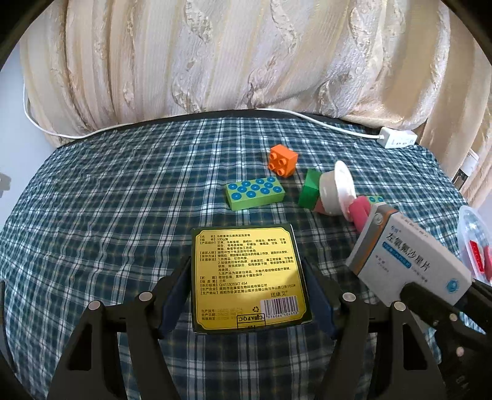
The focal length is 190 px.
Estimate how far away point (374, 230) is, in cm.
11.8
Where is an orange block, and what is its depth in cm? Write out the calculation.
Position in the image: (282, 160)
Endpoints: (268, 158), (296, 164)
Size in the image = √((296 - 268)² + (164 - 158)²) = 29 px
Actual size ≈ 3.7 cm
Depth = focal length × actual size / size in the image = 190 × 3.7 / 29 = 24.2 cm
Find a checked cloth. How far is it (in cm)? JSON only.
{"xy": [123, 200], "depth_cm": 21.2}
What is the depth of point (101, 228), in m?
0.180
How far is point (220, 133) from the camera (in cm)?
32.7
